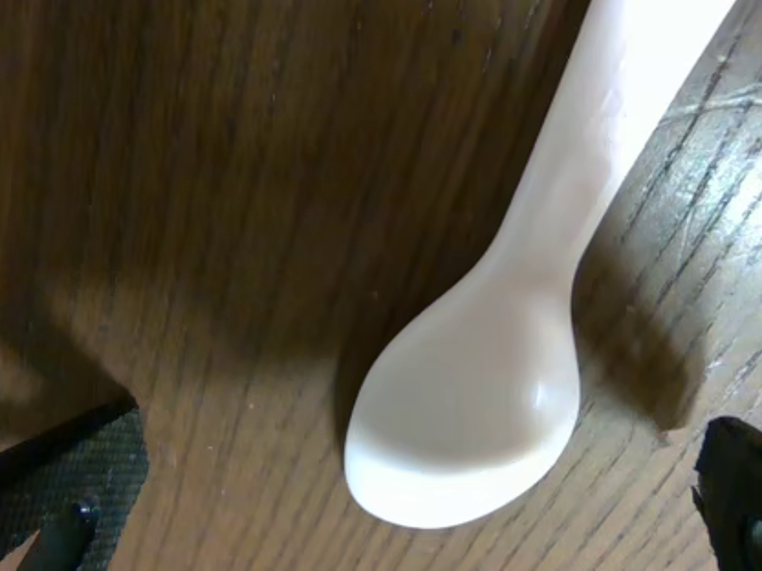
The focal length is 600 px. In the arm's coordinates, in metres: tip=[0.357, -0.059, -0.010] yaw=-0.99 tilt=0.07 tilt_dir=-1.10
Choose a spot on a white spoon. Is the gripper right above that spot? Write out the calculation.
White spoon: at (468, 403)
Going straight down, the gripper lands at: (414, 457)
Offset right in the picture ≈ 0.008 m
Offset up in the picture ≈ 0.013 m
Picture right, in the arm's axes = (cos(yaw), sin(yaw)) = (cos(-0.99), sin(-0.99)) = (0.549, -0.836)
Picture up, in the arm's axes = (-sin(yaw), cos(yaw)) = (0.836, 0.549)
Move = offset right × picture right + offset up × picture up = 0.008 × (0.549, -0.836) + 0.013 × (0.836, 0.549) = (0.015, 0.000) m
Goal = tip + move = (0.357, -0.059) + (0.015, 0.000) = (0.372, -0.059) m
Distance to move = √(0.015² + 0.000²) = 0.015 m
Lined up (within 0.02 m)? 0.015 < 0.02, so yes
